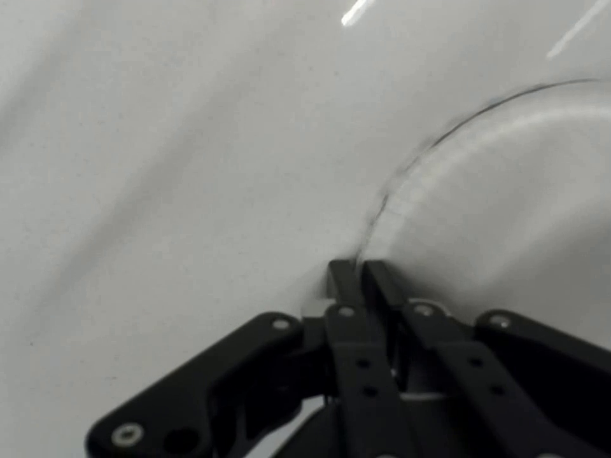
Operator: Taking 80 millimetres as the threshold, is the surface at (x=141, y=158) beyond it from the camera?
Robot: Yes.
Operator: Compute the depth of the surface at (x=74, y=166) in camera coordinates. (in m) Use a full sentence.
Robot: Measured from the camera, the surface at (x=74, y=166) is 0.147 metres away.
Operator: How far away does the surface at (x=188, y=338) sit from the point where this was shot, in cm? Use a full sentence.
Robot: From the viewpoint of this photo, the surface at (x=188, y=338) is 17.3 centimetres away.
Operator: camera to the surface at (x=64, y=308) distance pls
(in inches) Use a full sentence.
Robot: Measured from the camera, the surface at (x=64, y=308) is 6.3 inches away.
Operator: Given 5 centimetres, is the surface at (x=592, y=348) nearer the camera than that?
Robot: No.
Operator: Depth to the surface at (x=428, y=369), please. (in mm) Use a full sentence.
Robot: Seen from the camera, the surface at (x=428, y=369) lies at a depth of 110 millimetres.
